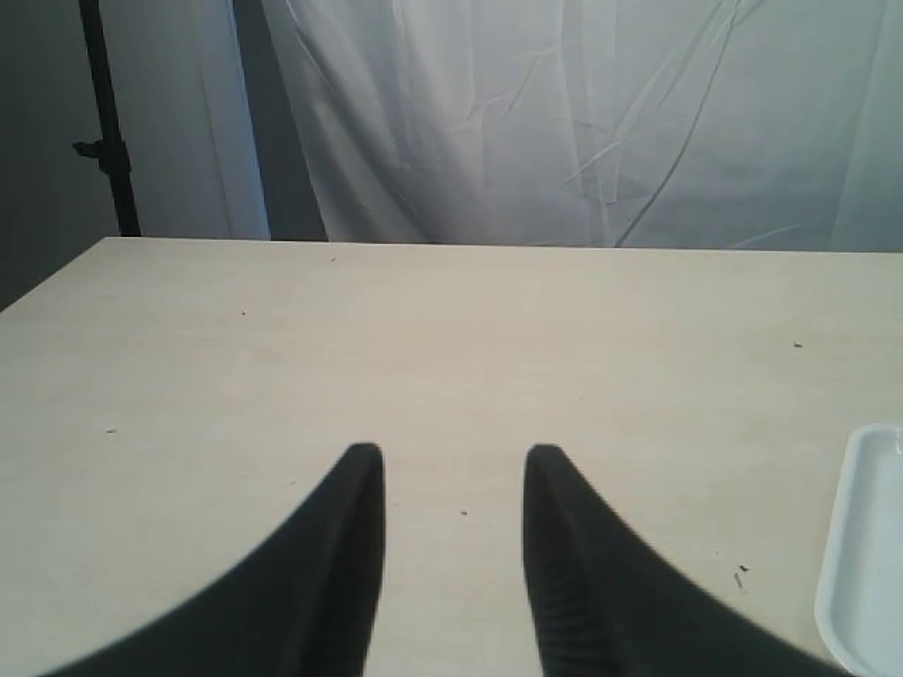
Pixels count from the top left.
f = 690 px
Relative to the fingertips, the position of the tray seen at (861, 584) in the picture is lower.
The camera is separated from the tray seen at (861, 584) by 320 mm.
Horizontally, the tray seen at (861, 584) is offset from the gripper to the right.
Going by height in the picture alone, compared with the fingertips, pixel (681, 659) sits lower.
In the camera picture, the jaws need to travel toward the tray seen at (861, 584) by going down.
